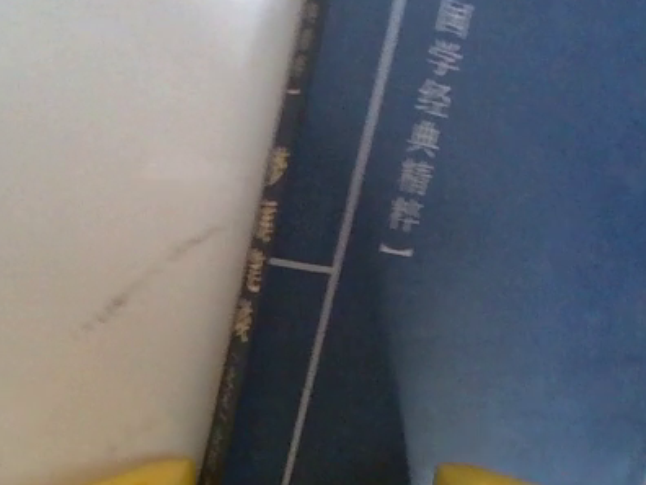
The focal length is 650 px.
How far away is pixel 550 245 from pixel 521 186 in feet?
0.037

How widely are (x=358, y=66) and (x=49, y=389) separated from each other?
5.7cm

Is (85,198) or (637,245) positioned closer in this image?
(85,198)

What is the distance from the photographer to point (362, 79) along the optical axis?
82 mm

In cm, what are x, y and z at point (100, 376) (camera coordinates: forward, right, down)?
(8.4, -2.9, 1.8)

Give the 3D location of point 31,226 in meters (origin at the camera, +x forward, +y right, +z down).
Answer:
(0.077, -0.035, -0.002)

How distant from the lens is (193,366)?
8.9 cm

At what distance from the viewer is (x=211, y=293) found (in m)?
0.088

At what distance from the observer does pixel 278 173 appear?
0.083m

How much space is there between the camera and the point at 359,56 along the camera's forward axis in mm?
82

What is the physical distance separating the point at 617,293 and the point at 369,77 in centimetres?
5.7

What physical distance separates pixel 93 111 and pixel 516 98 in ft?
0.185

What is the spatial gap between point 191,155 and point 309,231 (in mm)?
18

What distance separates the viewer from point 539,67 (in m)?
0.091

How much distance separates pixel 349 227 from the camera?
0.086m

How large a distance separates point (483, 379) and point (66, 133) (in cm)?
6.9

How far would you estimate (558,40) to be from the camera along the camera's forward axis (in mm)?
92

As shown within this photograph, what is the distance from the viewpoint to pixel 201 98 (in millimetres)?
82

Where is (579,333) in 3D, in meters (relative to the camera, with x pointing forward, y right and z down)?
(0.105, 0.042, 0.015)

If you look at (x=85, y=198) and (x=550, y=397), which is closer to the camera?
(x=85, y=198)
